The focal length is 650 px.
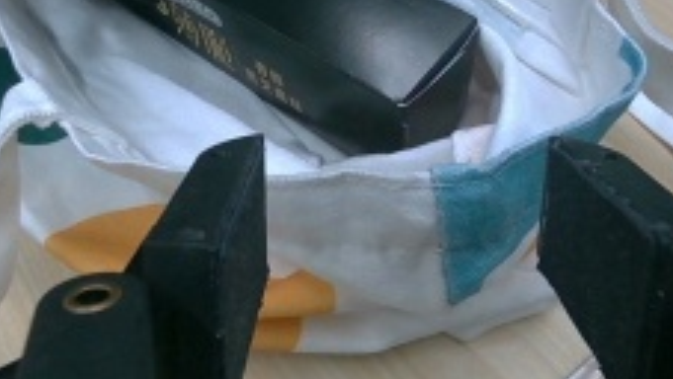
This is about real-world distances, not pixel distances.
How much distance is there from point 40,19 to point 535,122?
8.55 inches

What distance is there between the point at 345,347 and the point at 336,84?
0.089m

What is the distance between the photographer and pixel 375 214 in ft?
0.479

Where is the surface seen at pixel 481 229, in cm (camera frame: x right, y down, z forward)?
(3.2, 0.9, 14.2)

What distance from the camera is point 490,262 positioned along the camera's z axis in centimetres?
14.9

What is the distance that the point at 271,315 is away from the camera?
0.647 feet

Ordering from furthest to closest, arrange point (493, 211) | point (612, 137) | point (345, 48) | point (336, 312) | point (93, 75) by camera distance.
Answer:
point (612, 137) → point (93, 75) → point (345, 48) → point (336, 312) → point (493, 211)

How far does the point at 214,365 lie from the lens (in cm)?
7.4

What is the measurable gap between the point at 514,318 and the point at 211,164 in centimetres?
16.8

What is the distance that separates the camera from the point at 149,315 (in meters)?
0.065

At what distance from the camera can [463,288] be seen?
15.3 centimetres

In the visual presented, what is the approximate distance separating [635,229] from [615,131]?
23.2 centimetres

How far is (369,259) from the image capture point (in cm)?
15.6

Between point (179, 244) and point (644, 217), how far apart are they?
0.177 ft

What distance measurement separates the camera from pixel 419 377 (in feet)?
0.731

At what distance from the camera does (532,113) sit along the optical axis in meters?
0.192

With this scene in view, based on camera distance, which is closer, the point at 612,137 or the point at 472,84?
the point at 472,84

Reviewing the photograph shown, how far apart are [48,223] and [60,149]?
0.036 metres

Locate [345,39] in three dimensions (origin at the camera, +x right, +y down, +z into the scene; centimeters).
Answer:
(0.3, -5.3, 22.5)

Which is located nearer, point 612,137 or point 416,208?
point 416,208

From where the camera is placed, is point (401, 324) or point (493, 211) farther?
point (401, 324)

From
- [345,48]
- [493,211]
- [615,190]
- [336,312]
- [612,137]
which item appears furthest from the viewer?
[612,137]

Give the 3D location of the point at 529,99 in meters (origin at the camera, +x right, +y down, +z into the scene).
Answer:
(0.061, -0.028, 0.199)
